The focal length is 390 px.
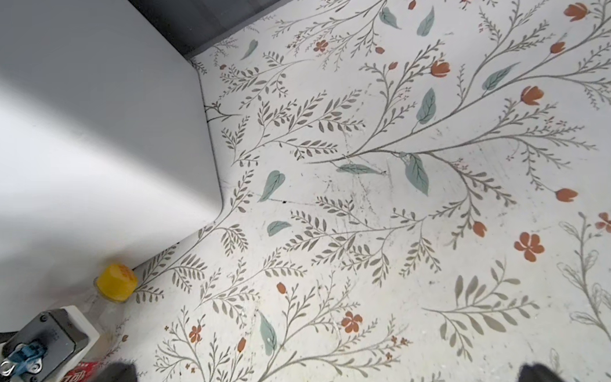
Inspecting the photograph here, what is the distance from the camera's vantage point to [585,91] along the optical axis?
258 millimetres

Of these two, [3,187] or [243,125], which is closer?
[3,187]

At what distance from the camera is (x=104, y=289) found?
0.354 meters

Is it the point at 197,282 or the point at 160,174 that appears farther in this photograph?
the point at 197,282

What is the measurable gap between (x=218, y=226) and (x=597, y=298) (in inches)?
11.45

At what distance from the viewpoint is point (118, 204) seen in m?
0.303

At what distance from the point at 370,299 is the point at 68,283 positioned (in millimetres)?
279

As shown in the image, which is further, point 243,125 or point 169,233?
point 243,125

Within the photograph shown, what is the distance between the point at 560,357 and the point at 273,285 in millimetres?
199

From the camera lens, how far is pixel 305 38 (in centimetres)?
40.1

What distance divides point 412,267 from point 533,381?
185 millimetres

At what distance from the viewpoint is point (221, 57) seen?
17.81 inches

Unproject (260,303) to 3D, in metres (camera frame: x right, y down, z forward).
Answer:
(-0.035, 0.083, 0.321)

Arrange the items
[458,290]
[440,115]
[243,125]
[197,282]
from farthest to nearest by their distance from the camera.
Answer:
[243,125], [197,282], [440,115], [458,290]

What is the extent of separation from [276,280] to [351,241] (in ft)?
0.224

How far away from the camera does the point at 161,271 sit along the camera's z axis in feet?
1.248

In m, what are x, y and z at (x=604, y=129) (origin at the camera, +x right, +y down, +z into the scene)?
(0.198, -0.038, 0.244)

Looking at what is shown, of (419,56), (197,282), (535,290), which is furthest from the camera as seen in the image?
(197,282)

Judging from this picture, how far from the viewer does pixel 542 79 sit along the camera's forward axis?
27.3cm

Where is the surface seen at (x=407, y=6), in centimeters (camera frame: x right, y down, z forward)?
(9.7, -16.5, 35.5)

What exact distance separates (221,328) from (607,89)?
33.2cm

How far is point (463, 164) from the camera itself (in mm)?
280

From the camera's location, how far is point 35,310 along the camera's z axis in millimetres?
398
